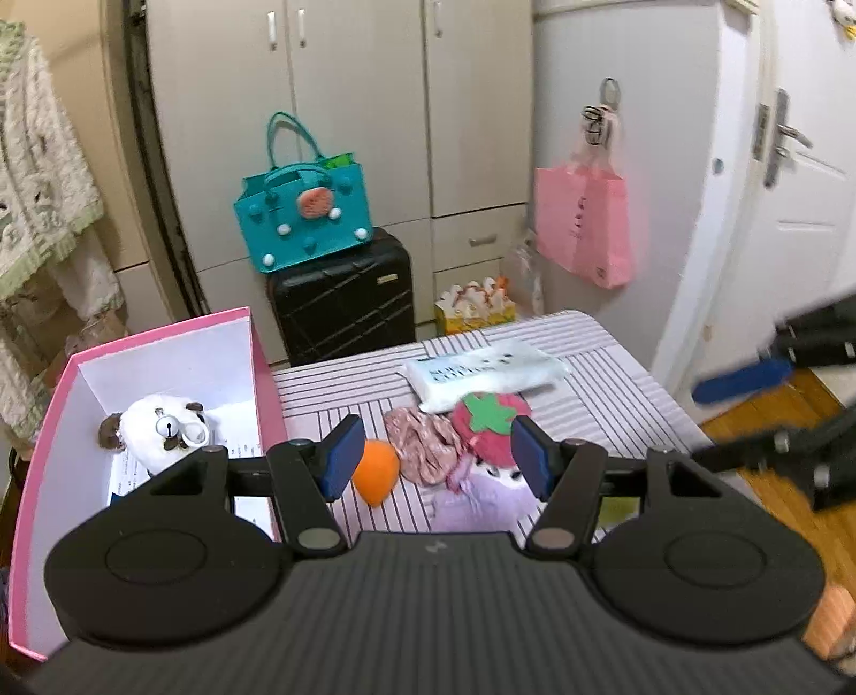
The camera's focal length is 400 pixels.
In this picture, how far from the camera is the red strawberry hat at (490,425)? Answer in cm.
27.7
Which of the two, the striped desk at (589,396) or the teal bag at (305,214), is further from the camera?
teal bag
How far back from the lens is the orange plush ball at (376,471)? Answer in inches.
11.5
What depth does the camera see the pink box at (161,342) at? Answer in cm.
30.7
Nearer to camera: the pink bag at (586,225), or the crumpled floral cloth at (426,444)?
crumpled floral cloth
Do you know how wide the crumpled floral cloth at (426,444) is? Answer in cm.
5.0
